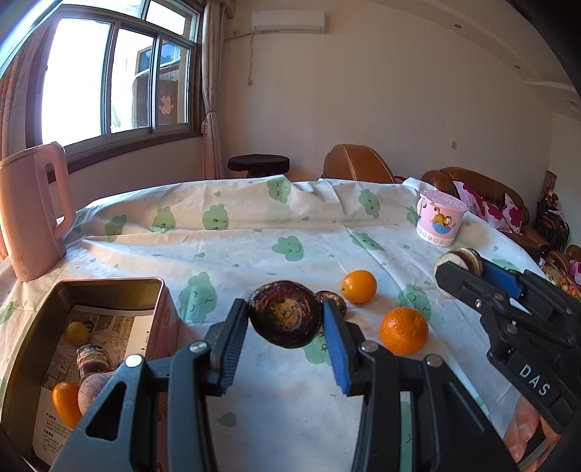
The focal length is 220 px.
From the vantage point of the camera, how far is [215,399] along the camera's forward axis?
12.8 centimetres

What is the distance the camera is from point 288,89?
193.8 centimetres

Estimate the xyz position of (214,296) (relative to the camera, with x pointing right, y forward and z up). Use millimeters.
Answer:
(-73, 220, -50)

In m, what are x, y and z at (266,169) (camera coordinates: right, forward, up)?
(-0.159, 1.928, 0.720)

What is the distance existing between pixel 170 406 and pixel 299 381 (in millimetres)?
123

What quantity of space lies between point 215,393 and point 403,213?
46.6cm

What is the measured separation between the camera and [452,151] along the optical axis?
1.964m

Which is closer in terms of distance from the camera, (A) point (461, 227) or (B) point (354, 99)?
(A) point (461, 227)

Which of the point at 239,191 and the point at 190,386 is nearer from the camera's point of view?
the point at 190,386

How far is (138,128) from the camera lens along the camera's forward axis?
1186mm

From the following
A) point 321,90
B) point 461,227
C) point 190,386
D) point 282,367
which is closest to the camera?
point 190,386

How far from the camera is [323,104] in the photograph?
198.8 cm

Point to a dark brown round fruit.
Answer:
(285,318)

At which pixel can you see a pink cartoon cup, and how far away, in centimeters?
[439, 218], 32.4 centimeters

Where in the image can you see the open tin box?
[159, 291]

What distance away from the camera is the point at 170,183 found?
1.641m

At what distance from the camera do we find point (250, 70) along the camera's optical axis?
1844mm

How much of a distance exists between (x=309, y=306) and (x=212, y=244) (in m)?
0.232

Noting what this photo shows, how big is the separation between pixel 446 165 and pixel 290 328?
300.9 cm

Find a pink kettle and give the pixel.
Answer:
[31,214]

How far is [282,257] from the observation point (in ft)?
0.964
